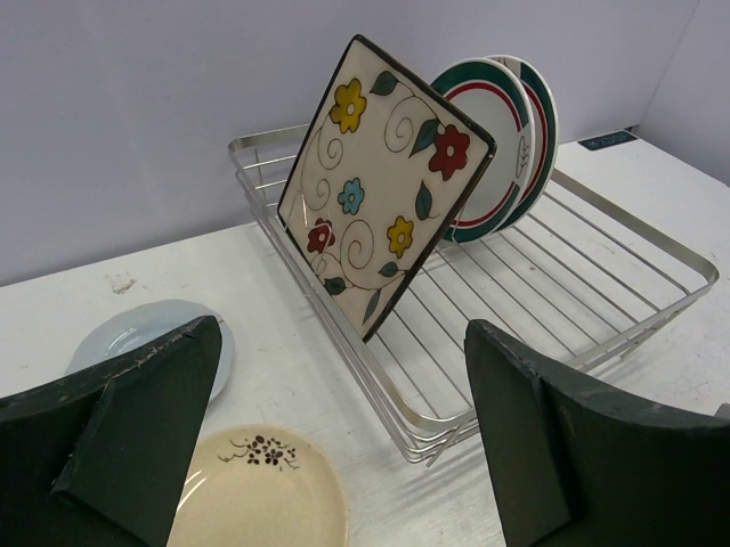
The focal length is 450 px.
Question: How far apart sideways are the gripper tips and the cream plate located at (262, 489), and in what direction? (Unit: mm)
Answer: left by 67 mm

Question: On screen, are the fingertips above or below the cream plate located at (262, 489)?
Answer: above

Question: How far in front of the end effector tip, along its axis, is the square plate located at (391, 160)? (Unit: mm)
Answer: roughly 239 mm

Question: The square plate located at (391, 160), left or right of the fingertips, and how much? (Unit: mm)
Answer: right by 34 mm

